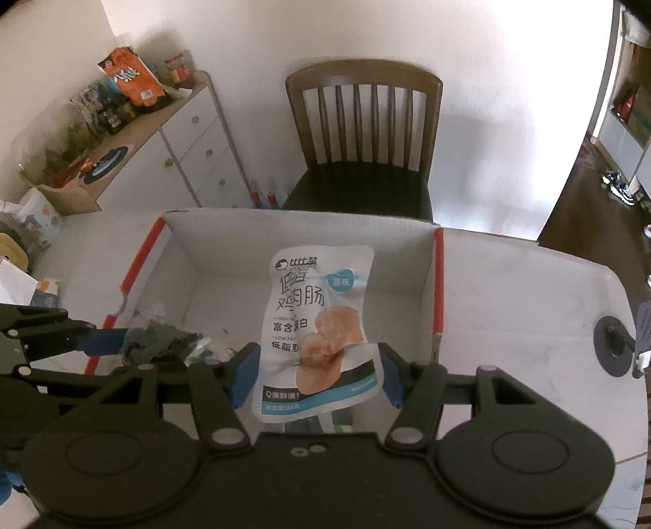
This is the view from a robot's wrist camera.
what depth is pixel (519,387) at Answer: From the viewpoint of this photo, pixel (519,387) is 6.9 centimetres away.
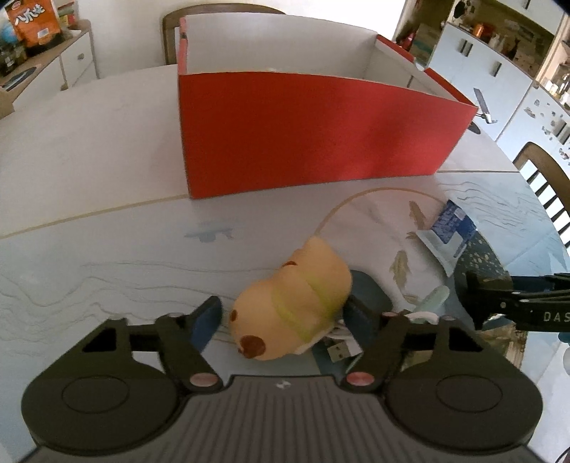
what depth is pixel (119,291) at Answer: From the viewpoint of this photo, pixel (119,291) is 15.0 centimetres away.
